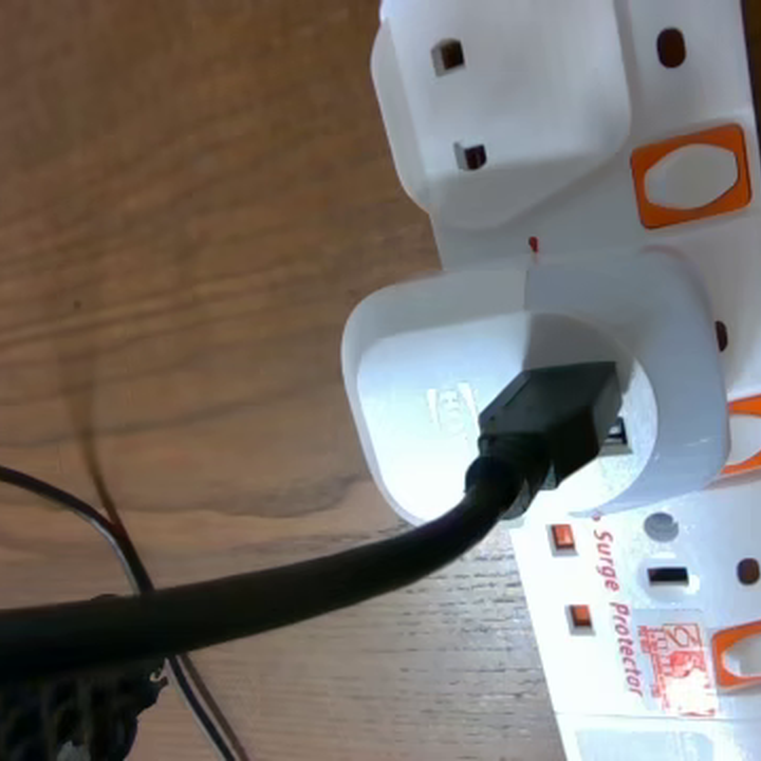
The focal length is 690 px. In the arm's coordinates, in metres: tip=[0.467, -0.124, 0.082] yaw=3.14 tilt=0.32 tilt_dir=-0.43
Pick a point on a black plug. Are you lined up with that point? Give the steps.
Black plug: at (544, 423)
Where the gripper would land: (560, 413)
Gap right in the picture ≈ 0.011 m, after correcting for the viewing angle (in raw pixels, the point is left of the landing spot)
Gap up in the picture ≈ 0.031 m
Picture right, in the arm's axes = (cos(yaw), sin(yaw)) = (cos(3.14), sin(3.14)) = (-1.000, 0.002)
Picture up, in the arm's axes = (-sin(yaw), cos(yaw)) = (-0.002, -1.000)
Move = gap right · picture right + gap up · picture up = 0.011 · (-1.000, 0.002) + 0.031 · (-0.002, -1.000) = (-0.011, -0.031) m
Goal = tip + move = (0.467, -0.124) + (-0.011, -0.031) = (0.456, -0.155) m
Length of the move = √((-0.011)² + (-0.031)²) = 0.033 m
Lined up (within 0.02 m)? 0.033 ≥ 0.02, so no
